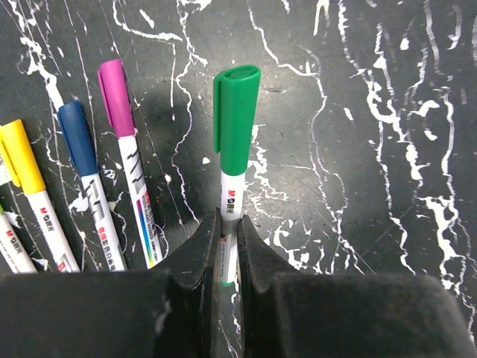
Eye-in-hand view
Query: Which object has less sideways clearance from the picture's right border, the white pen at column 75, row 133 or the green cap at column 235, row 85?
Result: the green cap
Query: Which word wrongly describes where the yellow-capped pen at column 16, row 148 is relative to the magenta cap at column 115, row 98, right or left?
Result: right
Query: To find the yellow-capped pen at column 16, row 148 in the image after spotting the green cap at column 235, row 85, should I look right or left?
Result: left
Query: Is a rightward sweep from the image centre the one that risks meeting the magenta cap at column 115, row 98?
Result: no
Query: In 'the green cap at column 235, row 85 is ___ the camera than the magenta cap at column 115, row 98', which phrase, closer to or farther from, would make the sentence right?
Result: closer to
